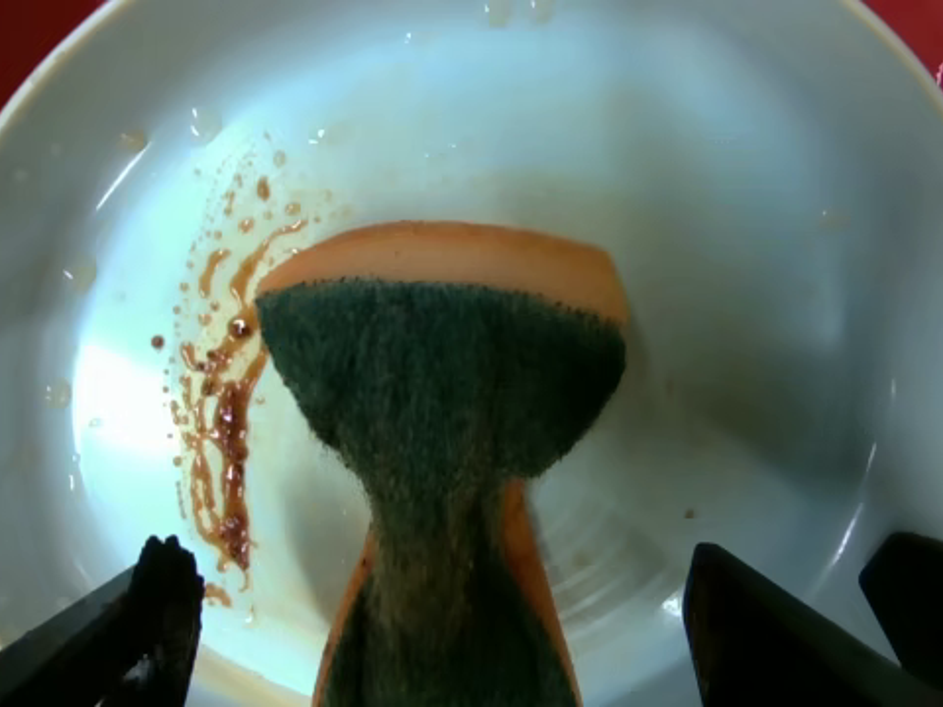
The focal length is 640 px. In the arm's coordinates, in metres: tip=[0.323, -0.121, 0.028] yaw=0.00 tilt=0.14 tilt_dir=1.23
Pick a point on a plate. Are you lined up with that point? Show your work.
Plate: at (723, 138)
Going straight down, the gripper lands at: (436, 581)
Gap right in the picture: about 0.051 m
Gap up in the picture: about 0.063 m
Picture right, in the arm's axes = (cos(yaw), sin(yaw)) = (cos(0.00), sin(0.00)) = (1.000, 0.000)
Picture up, in the arm's axes = (-sin(yaw), cos(yaw)) = (0.000, 1.000)
Move = gap right * picture right + gap up * picture up = 0.051 * (1.000, 0.000) + 0.063 * (0.000, 1.000) = (0.051, 0.063) m
Goal = tip + move = (0.323, -0.121) + (0.051, 0.063) = (0.374, -0.058) m
Distance to move = sqrt(0.051^2 + 0.063^2) = 0.081 m
Lined up (within 0.02 m)? 0.081 >= 0.02, so no
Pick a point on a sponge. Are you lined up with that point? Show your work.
Sponge: at (444, 325)
Going straight down, the gripper lands at: (436, 581)
Gap right in the picture: about 0.001 m
Gap up in the picture: about 0.038 m
Picture right, in the arm's axes = (cos(yaw), sin(yaw)) = (cos(0.00), sin(0.00)) = (1.000, 0.000)
Picture up, in the arm's axes = (-sin(yaw), cos(yaw)) = (0.000, 1.000)
Move = gap right * picture right + gap up * picture up = 0.001 * (1.000, 0.000) + 0.038 * (0.000, 1.000) = (0.001, 0.038) m
Goal = tip + move = (0.323, -0.121) + (0.001, 0.038) = (0.324, -0.083) m
Distance to move = sqrt(0.001^2 + 0.038^2) = 0.038 m
Lined up (within 0.02 m)? 0.038 >= 0.02, so no
